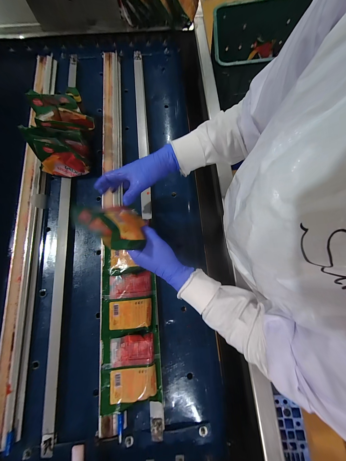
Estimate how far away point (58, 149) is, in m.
0.418
